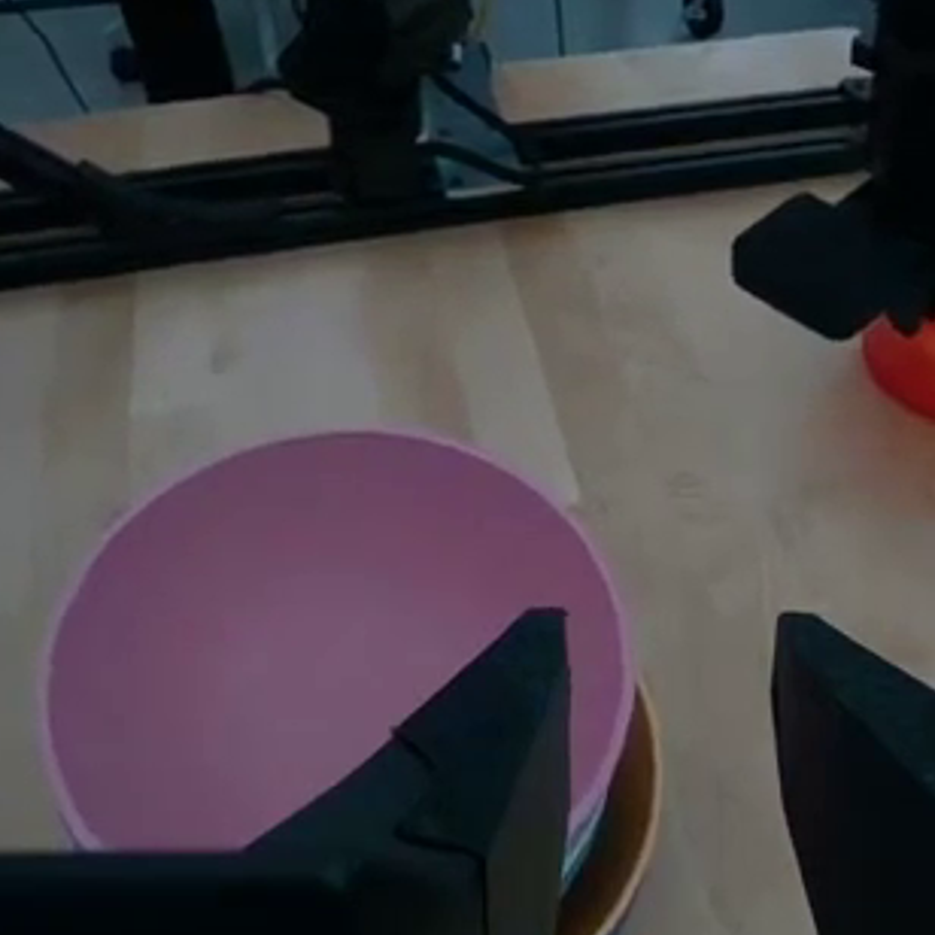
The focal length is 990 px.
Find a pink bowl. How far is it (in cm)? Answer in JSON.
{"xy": [332, 635], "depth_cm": 31.4}
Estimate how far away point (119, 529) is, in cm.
27.1
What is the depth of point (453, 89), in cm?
59.6
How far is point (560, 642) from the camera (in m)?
0.096
